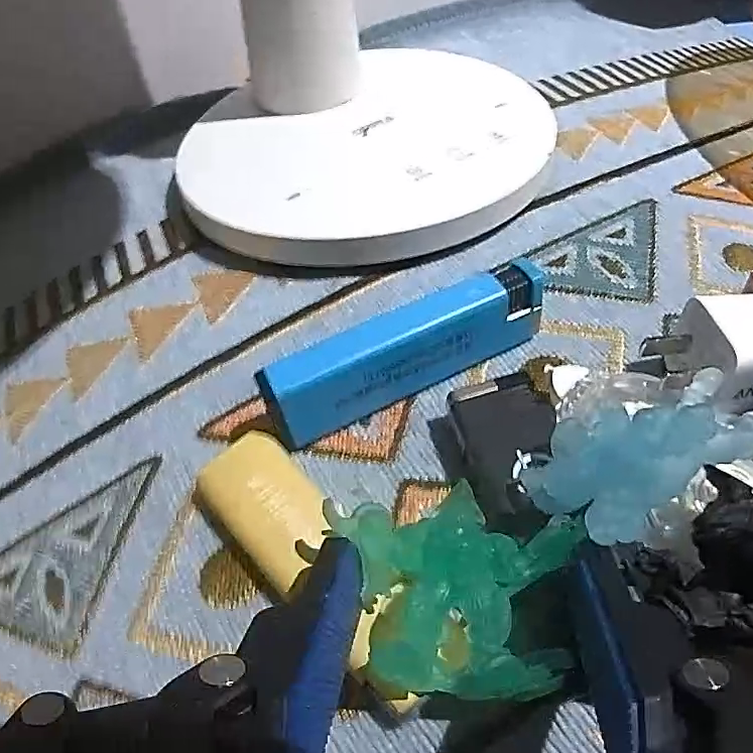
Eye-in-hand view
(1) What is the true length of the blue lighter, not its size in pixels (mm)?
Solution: 79 millimetres.
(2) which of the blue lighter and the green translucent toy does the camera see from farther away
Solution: The blue lighter.
